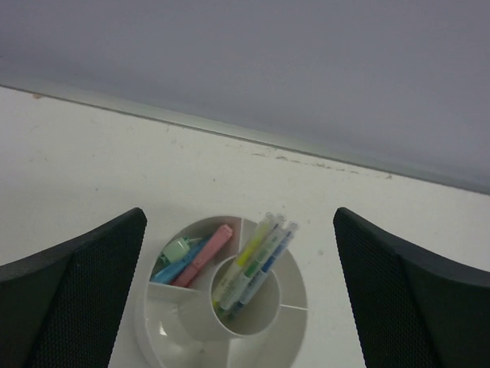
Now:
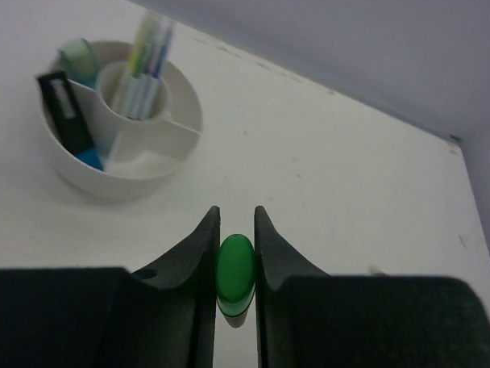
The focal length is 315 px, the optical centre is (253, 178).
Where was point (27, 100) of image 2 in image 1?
hidden
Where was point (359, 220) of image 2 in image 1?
hidden
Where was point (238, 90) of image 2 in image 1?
[304, 201]
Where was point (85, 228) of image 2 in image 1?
out of view
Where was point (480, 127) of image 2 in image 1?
out of view
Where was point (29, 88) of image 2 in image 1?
hidden
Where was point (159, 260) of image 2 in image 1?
on the gripper
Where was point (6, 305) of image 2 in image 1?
on the gripper
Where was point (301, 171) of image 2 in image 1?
hidden
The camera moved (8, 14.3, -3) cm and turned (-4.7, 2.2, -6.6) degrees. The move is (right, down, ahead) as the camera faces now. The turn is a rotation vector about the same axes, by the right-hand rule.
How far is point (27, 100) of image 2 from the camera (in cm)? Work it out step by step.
In image 1: hidden, so can't triangulate
Depth by eye ≈ 34.5 cm
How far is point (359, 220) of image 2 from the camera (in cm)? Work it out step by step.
In image 1: hidden, so can't triangulate
Depth by eye ≈ 53.1 cm
